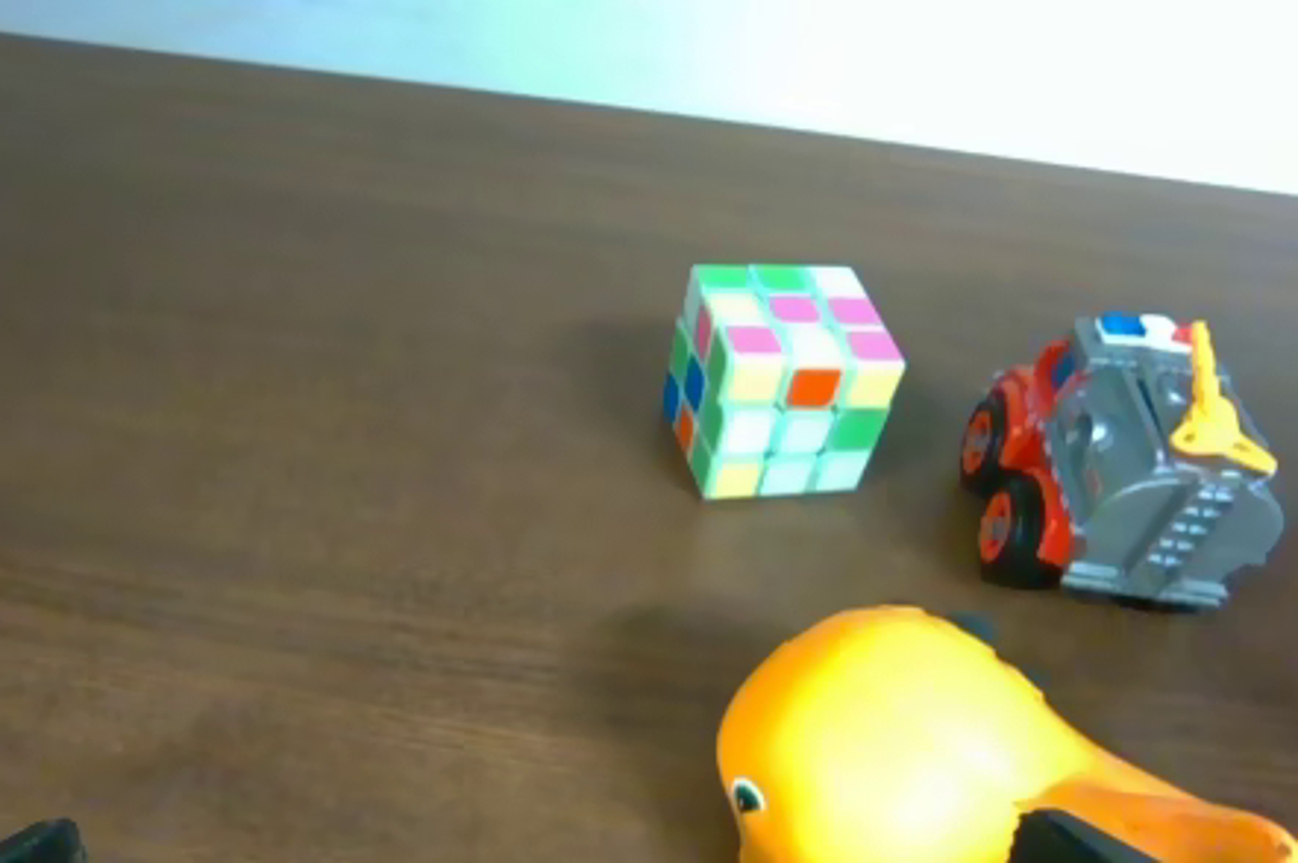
width of the toy car less than 5 cm? (yes/no)

no

If the toy car were picked up and set down at the yellow toy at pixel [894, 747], which way would it have moved across the image: left or right?

left

In the image, to move the coloured cube at pixel [782, 356] to the yellow toy, is the direction down or up?

down

The toy car stays put; if you carried the coloured cube at pixel [782, 356] there, would you move it right or left across the image?

right

Using the toy car as the anchor, which vertical direction in the image is the yellow toy? Answer up or down.

down

To be at the coloured cube at pixel [782, 356], must the yellow toy go farther from the camera or closer to it?

farther

